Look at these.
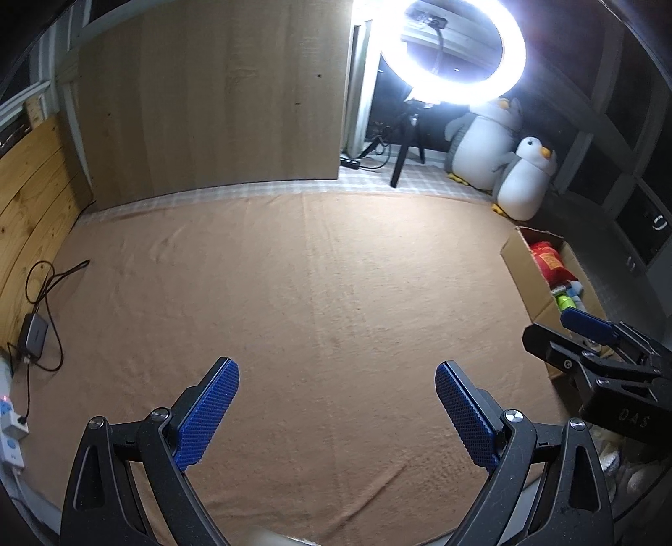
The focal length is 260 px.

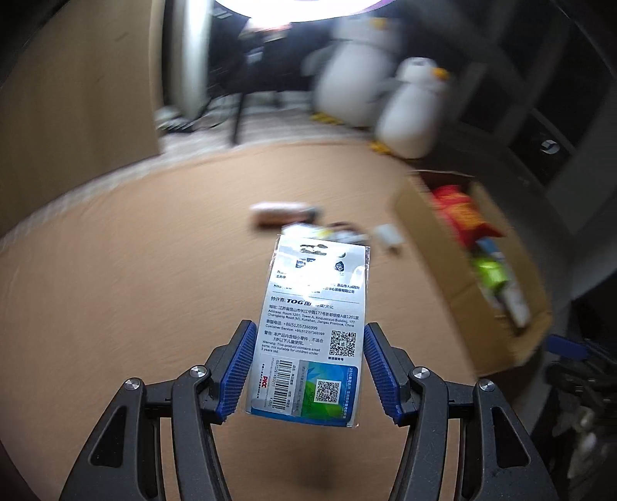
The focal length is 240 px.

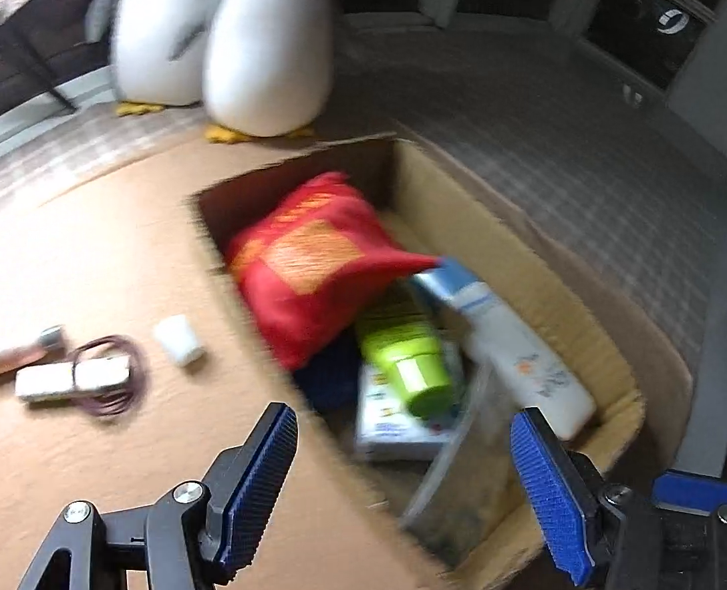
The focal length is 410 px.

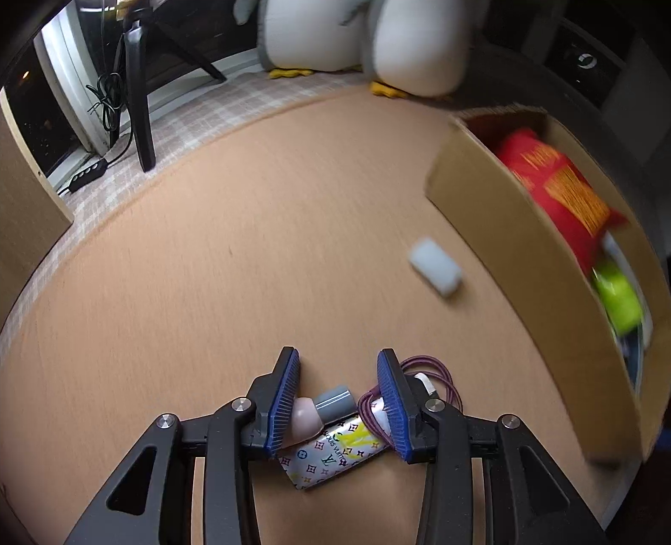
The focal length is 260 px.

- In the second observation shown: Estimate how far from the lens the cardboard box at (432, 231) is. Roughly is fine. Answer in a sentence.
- The estimated depth of the cardboard box at (432, 231) from the camera is 9 inches.
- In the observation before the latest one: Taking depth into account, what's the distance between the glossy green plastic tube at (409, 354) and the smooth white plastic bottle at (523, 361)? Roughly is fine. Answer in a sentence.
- The glossy green plastic tube at (409, 354) and the smooth white plastic bottle at (523, 361) are 3 inches apart.
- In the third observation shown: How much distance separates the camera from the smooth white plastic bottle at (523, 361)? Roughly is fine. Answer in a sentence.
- The smooth white plastic bottle at (523, 361) is at a depth of 9 inches.
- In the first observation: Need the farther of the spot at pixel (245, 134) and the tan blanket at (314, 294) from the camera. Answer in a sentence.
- Comparing the spot at pixel (245, 134) with the tan blanket at (314, 294), the object at greater depth is the spot at pixel (245, 134).
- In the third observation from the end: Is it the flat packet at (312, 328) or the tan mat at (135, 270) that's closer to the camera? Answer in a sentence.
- Of the tan mat at (135, 270) and the flat packet at (312, 328), the one nearer the lens is the flat packet.
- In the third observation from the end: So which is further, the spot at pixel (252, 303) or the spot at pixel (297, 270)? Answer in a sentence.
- For the spot at pixel (252, 303) versus the spot at pixel (297, 270), the deeper object is the spot at pixel (252, 303).
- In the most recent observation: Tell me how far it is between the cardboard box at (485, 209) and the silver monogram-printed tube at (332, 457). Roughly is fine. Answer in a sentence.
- The cardboard box at (485, 209) and the silver monogram-printed tube at (332, 457) sit about 6 inches from each other.
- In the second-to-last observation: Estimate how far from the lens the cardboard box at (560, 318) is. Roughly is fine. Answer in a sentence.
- The estimated depth of the cardboard box at (560, 318) from the camera is 10 inches.
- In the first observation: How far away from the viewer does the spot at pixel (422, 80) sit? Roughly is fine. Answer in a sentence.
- The depth of the spot at pixel (422, 80) is 14 inches.
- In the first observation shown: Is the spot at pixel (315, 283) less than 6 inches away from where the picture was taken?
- No
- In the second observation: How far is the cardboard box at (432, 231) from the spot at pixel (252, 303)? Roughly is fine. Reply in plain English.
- Straight-line distance, the cardboard box at (432, 231) to the spot at pixel (252, 303): 8 inches.
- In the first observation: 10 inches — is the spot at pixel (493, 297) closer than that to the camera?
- No
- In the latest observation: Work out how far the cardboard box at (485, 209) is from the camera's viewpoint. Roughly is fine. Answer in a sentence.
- The distance between the lens and the cardboard box at (485, 209) is 5 inches.
